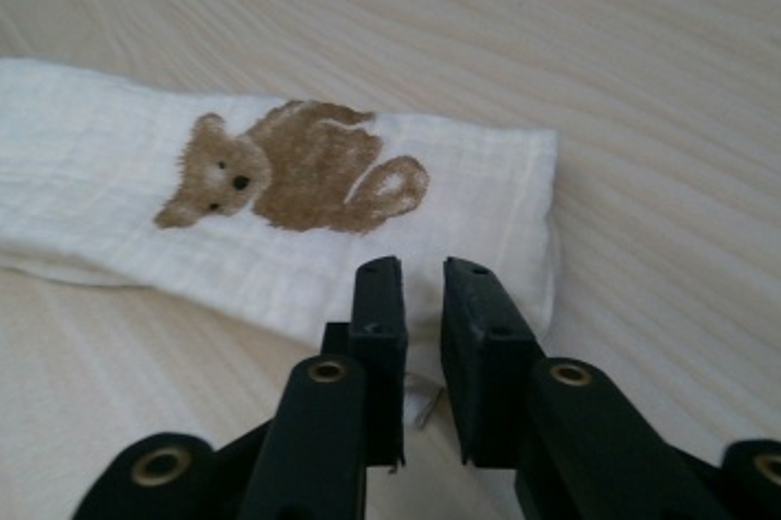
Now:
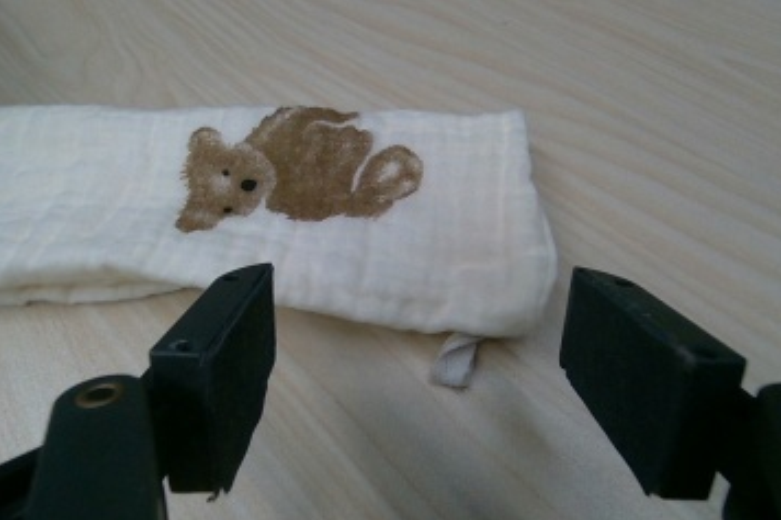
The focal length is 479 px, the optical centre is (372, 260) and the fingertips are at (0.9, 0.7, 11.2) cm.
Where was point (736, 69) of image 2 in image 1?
out of view
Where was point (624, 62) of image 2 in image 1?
[653, 45]
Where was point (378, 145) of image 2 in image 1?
[386, 154]
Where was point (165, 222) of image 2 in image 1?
[145, 214]
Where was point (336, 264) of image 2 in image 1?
[305, 281]
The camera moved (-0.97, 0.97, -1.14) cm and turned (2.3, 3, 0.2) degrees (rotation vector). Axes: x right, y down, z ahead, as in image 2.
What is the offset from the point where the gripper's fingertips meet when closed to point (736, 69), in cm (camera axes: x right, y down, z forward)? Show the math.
In image 1: out of view, so can't triangulate
Depth by eye ≈ 18.5 cm
Right of the camera ≈ 14.2 cm
Down from the camera ≈ -7.5 cm
Offset = (right, down, depth) - fingertips = (14.2, -7.5, 18.5) - (0.9, 0.7, 11.2) = (13.3, -8.2, 7.3) cm
Between the fingers? no
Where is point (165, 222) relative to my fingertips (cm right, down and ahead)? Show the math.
In image 1: (145, 214)
Lens distortion: small
With the camera's turn undone = (145, 214) rotated by (-2.3, -3, -0.2) degrees = (114, 233)
Parallax in x = 114 - 165 = -51 px
Pixels from centre = 114 - 372 = -258 px
Depth = (focal length · move right - pixels from centre · move ahead) / parallax = (479 · (-0.97) - (-258) · (-1.14)) / (-51) = (-464.63 - 294.12) / (-51) = -758.75 / (-51) = 14.9 cm
Right of the camera = (x - centre x) · depth / focal length = (165 - 372) · 14.9 / 479 = -6.4 cm
Down from the camera = (y - centre y) · depth / focal length = (222 - 260) · 14.9 / 479 = -1.2 cm
Offset = (right, down, depth) - fingertips = (-6.4, -1.2, 14.9) - (0.9, 0.7, 11.2) = (-7.3, -1.9, 3.7) cm
Between the fingers? no
